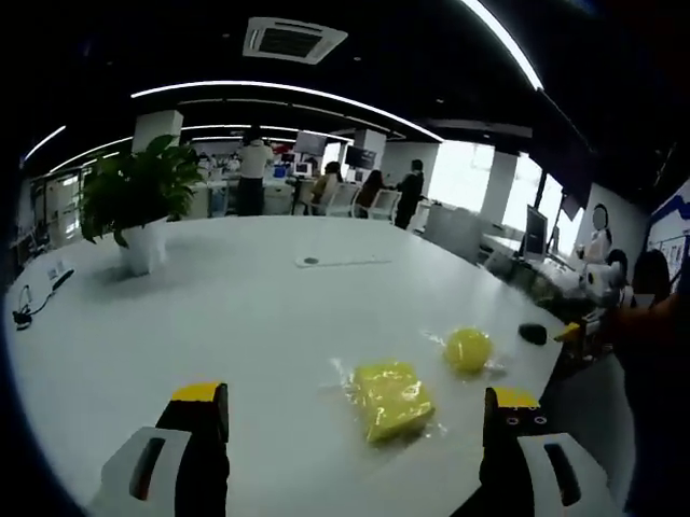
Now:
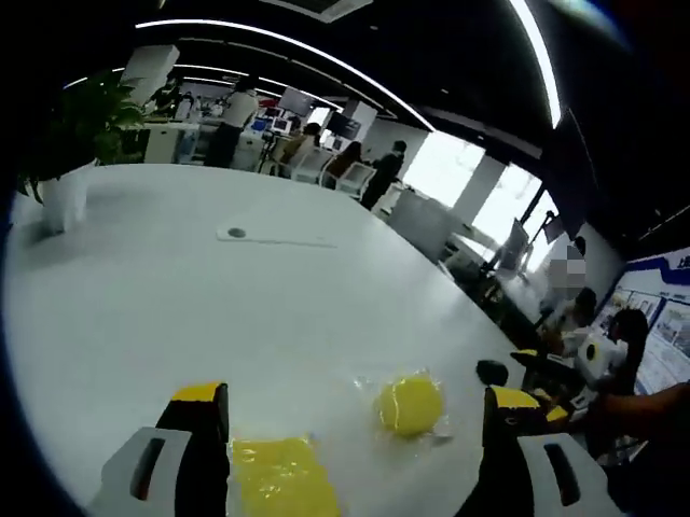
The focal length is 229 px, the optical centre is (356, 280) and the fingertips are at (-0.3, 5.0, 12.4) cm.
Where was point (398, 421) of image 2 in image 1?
[462, 356]
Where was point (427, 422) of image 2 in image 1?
[483, 357]
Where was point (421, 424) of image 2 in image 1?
[479, 358]
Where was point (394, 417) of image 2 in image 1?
[458, 354]
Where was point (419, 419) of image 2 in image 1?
[477, 352]
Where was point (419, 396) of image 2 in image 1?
[474, 339]
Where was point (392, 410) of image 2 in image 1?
[456, 351]
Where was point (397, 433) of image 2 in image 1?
[463, 368]
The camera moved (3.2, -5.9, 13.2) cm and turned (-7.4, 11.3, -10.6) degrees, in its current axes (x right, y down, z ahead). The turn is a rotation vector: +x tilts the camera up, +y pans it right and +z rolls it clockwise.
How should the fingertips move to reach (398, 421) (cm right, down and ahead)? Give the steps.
In image 1: (462, 356)
Lens distortion: too large to triangulate
Depth by eye ≈ 21.2 cm
Right of the camera ≈ 4.5 cm
Down from the camera ≈ 15.3 cm
From the fingertips = (right, down, depth) − fingertips = (4.5, 15.3, 21.2) − (-0.3, 5.0, 12.4) = (4.8, 10.3, 8.8) cm
Between the fingers? no
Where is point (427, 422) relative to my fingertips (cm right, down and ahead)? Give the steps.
In image 1: (483, 357)
Lens distortion: too large to triangulate
Depth by eye ≈ 21.7 cm
Right of the camera ≈ 8.1 cm
Down from the camera ≈ 16.3 cm
From the fingertips = (right, down, depth) − fingertips = (8.1, 16.3, 21.7) − (-0.3, 5.0, 12.4) = (8.4, 11.3, 9.3) cm
Between the fingers? no
